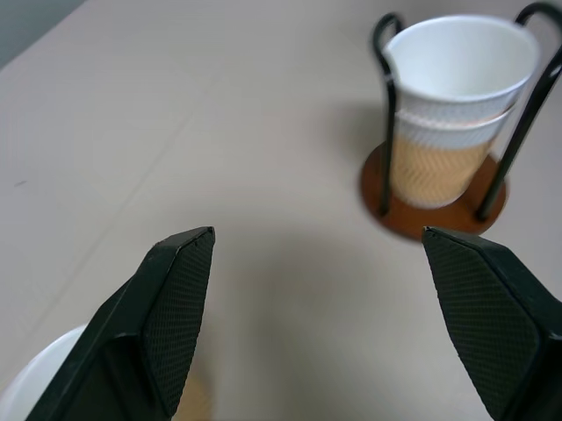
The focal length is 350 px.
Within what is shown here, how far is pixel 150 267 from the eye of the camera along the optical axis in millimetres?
71

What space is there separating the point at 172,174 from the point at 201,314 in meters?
0.273

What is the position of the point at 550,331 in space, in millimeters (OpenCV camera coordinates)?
(45, 20, 57)

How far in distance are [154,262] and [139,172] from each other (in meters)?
0.312

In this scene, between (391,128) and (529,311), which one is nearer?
(529,311)

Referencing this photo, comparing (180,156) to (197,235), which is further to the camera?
(180,156)

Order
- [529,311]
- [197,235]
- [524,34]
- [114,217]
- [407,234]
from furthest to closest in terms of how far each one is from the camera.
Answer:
1. [114,217]
2. [407,234]
3. [524,34]
4. [197,235]
5. [529,311]

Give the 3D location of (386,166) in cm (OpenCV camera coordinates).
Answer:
(7.1, -3.1, 23.3)

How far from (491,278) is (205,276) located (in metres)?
0.069

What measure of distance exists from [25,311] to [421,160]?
0.341m

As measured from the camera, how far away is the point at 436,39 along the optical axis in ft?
0.688

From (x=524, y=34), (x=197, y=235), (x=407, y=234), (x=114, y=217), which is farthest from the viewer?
(x=114, y=217)

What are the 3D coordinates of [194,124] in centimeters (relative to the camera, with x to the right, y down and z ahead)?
(-9.4, -9.5, 37.6)

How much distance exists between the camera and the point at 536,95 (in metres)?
0.175

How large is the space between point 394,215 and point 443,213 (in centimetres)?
3.5

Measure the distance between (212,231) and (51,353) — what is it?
0.128 m

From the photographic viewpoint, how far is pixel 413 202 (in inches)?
10.15

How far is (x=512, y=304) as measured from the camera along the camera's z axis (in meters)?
0.064

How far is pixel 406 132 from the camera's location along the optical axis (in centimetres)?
20.8

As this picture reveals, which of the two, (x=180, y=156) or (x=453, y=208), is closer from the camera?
(x=453, y=208)

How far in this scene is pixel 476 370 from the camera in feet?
0.249

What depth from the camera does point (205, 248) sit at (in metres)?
0.096

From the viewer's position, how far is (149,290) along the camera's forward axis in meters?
0.065
